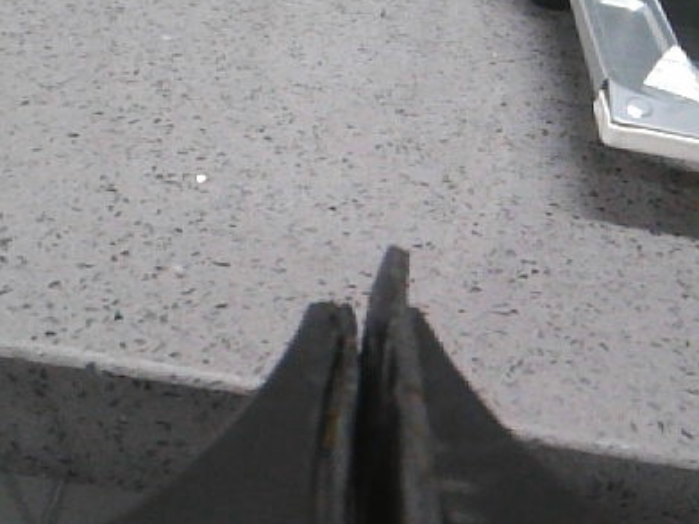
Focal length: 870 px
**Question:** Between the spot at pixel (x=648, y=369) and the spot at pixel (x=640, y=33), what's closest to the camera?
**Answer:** spot at pixel (x=648, y=369)

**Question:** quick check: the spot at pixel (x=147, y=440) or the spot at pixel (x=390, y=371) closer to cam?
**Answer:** spot at pixel (x=390, y=371)

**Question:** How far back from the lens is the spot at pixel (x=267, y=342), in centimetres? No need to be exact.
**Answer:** 19

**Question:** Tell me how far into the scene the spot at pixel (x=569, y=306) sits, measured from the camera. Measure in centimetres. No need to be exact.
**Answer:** 22

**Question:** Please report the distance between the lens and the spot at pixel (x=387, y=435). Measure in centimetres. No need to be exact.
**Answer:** 10

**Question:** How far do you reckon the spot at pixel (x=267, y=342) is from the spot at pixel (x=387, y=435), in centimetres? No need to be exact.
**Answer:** 10

